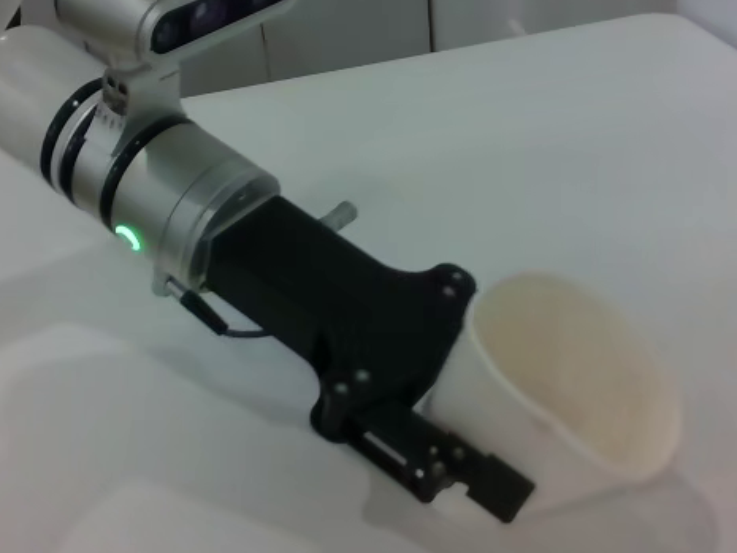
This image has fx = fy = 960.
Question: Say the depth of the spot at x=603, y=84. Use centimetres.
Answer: 70.5cm

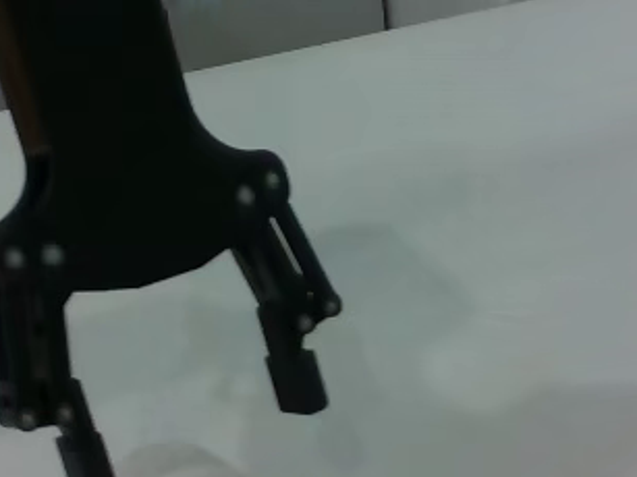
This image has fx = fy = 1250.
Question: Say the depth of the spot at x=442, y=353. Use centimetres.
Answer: 50.6cm

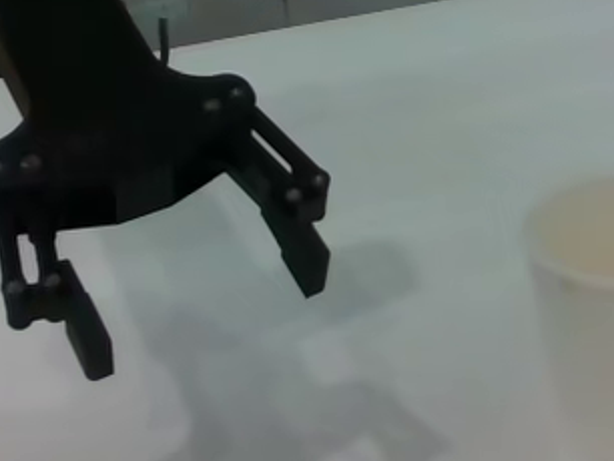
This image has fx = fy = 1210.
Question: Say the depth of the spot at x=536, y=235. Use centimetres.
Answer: 42.6cm

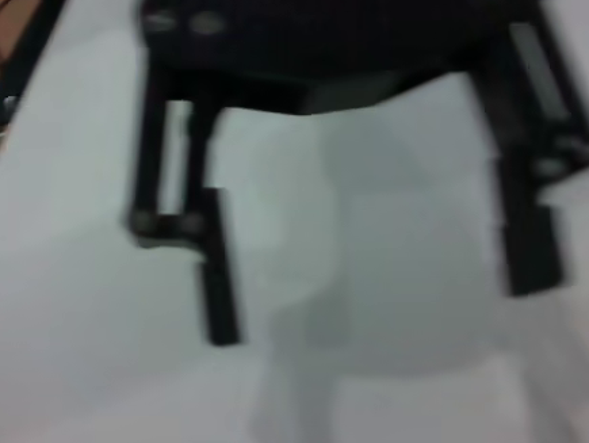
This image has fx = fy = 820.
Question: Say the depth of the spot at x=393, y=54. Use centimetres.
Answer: 17.8cm

